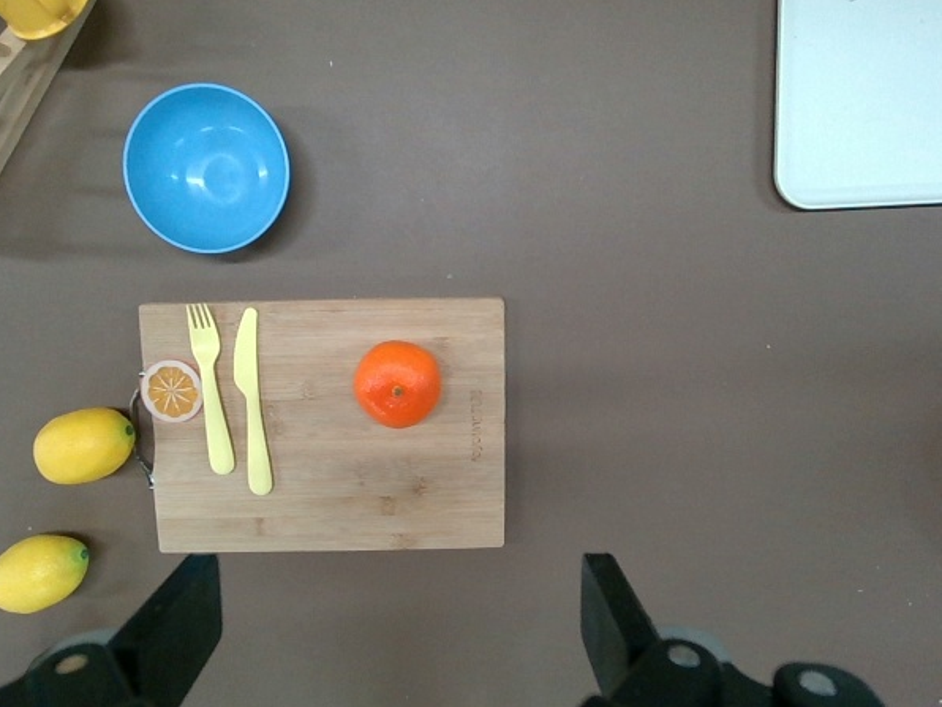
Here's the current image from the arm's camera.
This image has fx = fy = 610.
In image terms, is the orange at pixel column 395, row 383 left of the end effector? Yep.
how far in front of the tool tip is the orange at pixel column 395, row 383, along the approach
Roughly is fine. Approximately 339 mm.
